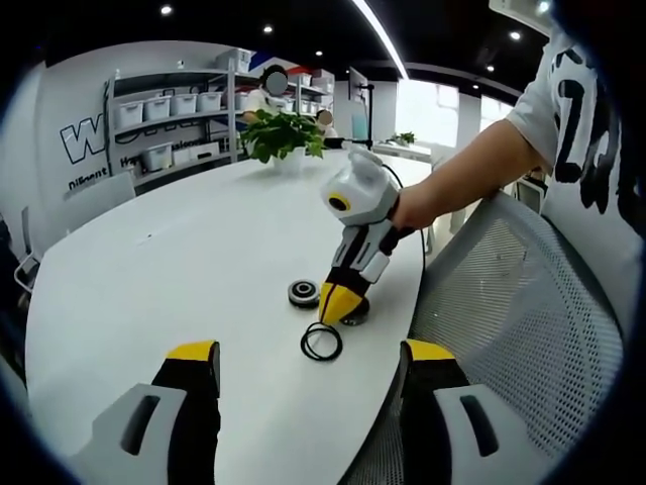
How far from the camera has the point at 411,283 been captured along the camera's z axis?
0.314 m

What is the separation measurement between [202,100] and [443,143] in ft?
16.548

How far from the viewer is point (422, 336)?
25.4 centimetres

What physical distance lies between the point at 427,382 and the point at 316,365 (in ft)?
0.530

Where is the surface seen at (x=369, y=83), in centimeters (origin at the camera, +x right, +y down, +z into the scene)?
(133.5, -424.6, 427.7)

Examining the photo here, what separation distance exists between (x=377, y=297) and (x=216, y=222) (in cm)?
41.5

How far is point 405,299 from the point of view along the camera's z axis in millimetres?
285

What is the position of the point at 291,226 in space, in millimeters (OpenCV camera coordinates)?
(-61, -43, 470)

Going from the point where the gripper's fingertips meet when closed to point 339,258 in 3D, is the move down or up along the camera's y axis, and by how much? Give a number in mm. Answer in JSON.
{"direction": "up", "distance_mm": 44}

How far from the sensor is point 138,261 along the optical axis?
33.8cm

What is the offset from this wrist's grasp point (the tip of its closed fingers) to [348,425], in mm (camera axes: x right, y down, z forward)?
(24, 105, 27)

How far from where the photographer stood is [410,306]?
27.2 cm

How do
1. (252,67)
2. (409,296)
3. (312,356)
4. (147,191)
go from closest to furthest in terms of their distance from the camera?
(312,356) → (409,296) → (147,191) → (252,67)

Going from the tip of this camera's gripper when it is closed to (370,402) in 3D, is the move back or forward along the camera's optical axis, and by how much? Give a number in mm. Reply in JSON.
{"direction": "forward", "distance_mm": 47}

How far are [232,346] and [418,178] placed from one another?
1.058 meters

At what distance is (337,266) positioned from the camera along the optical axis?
0.260 m

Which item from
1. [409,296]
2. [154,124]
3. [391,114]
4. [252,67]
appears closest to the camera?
[409,296]

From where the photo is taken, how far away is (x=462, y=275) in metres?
0.259

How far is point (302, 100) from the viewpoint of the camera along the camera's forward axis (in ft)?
10.656

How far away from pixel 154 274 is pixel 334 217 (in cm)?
41.7

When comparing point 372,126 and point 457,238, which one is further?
point 372,126

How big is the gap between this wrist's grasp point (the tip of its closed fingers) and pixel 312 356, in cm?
11.3

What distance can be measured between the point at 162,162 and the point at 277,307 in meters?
2.366

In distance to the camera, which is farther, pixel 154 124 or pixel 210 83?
pixel 210 83

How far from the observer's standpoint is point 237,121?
253.0cm

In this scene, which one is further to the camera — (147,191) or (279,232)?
(147,191)

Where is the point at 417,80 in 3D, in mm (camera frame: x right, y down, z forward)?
(2456, -4128, 3698)
